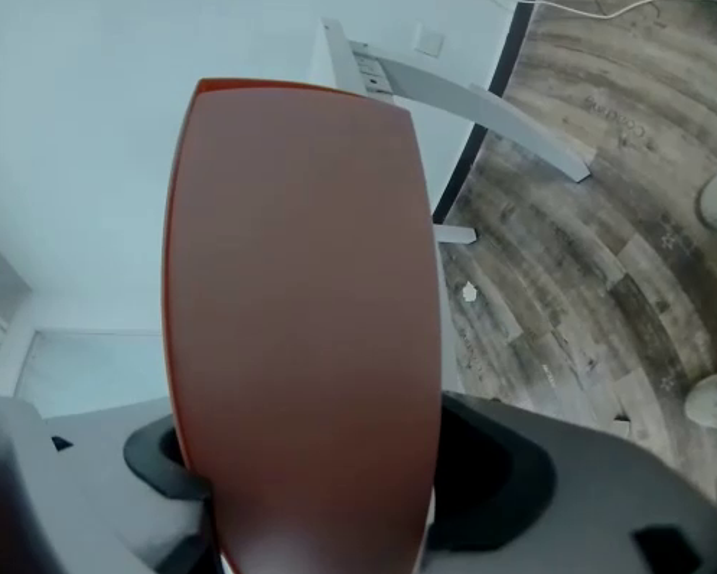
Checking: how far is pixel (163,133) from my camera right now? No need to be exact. ~0.42m
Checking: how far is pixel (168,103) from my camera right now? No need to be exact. ~0.36m
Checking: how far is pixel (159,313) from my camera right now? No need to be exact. ~0.80m
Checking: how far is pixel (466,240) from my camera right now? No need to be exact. ~0.82m
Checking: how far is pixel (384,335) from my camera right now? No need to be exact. ~0.08m
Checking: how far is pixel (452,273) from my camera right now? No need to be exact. ~0.97m
